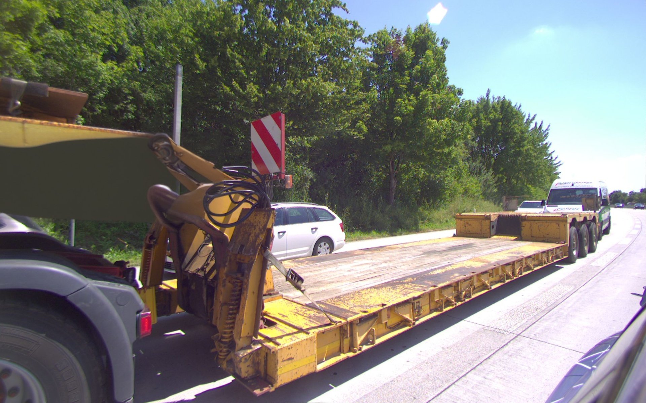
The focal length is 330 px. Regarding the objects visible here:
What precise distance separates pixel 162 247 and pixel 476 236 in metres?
8.15

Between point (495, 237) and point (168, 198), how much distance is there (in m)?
8.94

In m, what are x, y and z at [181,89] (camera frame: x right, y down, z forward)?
(-0.98, -0.75, 2.40)

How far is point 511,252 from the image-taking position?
6.08 metres

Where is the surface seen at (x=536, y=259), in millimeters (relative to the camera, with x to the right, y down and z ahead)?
(4072, 1105, 6235)

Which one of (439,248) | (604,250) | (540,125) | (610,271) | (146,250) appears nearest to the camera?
(146,250)

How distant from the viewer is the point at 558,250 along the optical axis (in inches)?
276

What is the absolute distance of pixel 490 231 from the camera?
9202mm

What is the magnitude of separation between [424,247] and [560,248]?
311 centimetres

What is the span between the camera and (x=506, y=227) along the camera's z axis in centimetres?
935

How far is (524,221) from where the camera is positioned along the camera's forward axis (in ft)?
28.1

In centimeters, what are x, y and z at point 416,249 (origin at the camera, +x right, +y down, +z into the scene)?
(190, 97, 649)

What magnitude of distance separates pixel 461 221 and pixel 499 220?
0.98 m

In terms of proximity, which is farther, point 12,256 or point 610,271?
point 610,271

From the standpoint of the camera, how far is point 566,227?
313 inches

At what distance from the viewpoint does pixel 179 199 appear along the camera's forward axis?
2.17m

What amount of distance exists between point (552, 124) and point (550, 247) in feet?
130

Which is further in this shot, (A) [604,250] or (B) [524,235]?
(A) [604,250]

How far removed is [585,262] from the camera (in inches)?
321

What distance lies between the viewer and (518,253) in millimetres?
5882

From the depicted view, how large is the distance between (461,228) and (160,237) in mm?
8468

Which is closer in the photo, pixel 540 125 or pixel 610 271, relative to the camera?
pixel 610 271

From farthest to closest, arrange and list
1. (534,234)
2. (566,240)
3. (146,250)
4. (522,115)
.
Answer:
(522,115), (534,234), (566,240), (146,250)
